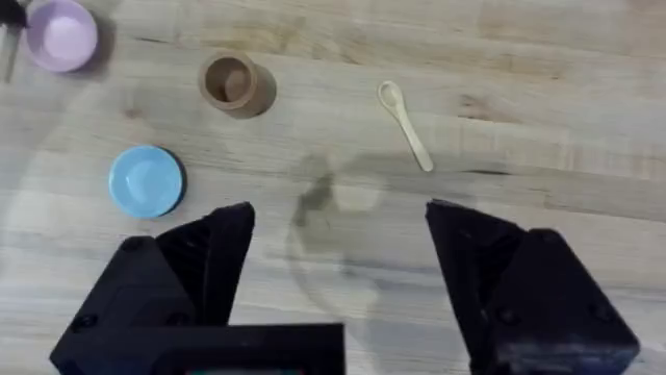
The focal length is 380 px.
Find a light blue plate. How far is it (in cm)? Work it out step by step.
Pixel: (147, 173)
Edge pixels: (108, 181), (182, 181)
Span in pixels = 182 − 108 = 74 px
True span ≈ 8.0 cm
Depth = focal length × true span / span in pixels = 380 × 8.0 / 74 = 41.1 cm
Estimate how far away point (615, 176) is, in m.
0.435
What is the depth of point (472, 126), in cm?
43.1
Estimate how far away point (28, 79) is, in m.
0.418
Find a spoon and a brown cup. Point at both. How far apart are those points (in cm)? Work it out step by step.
Spoon: pixel (389, 93), depth ≈ 42.6 cm
Brown cup: pixel (236, 83), depth ≈ 41.4 cm
Difference across the image ≈ 16.8 cm
Depth difference = 42.6 − 41.4 = 1.2 cm
Distance = √(difference across the image² + depth difference²) = √(16.8² + 1.2²) = 16.8 cm
